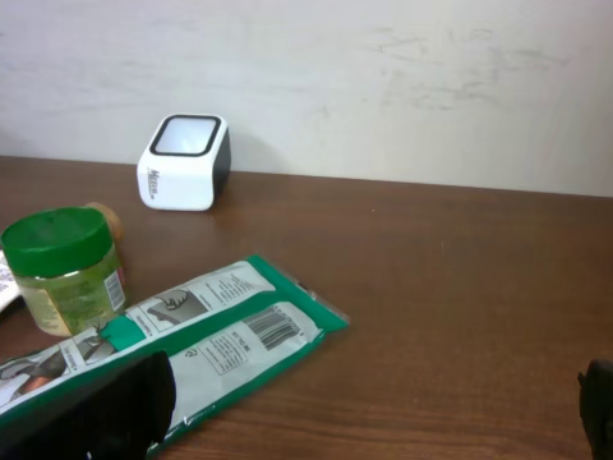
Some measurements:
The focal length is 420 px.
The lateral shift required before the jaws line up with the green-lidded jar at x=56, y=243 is 21.7 cm left.
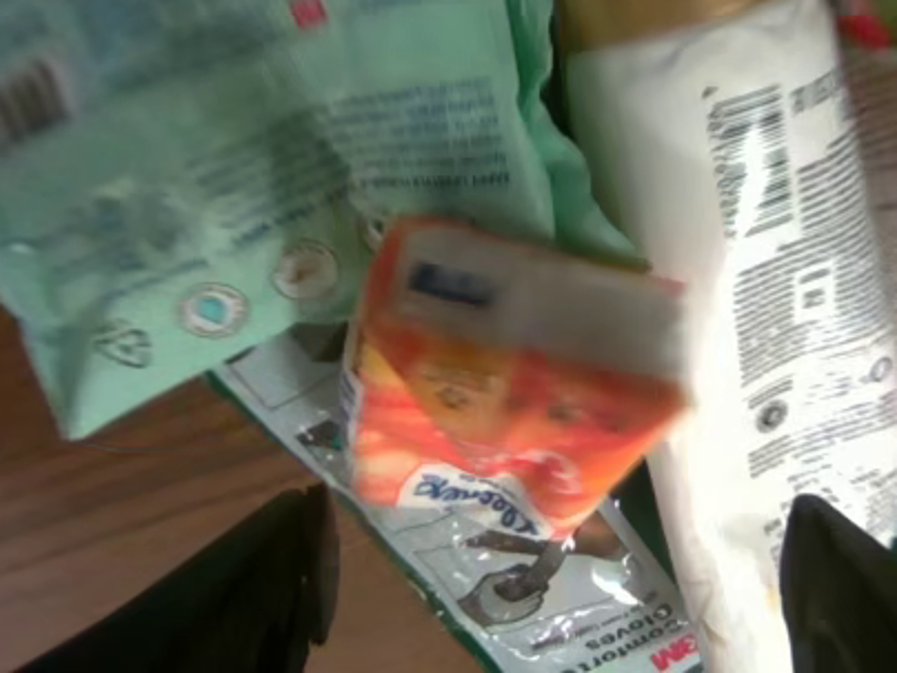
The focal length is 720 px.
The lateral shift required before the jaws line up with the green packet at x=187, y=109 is 6.0 cm left.
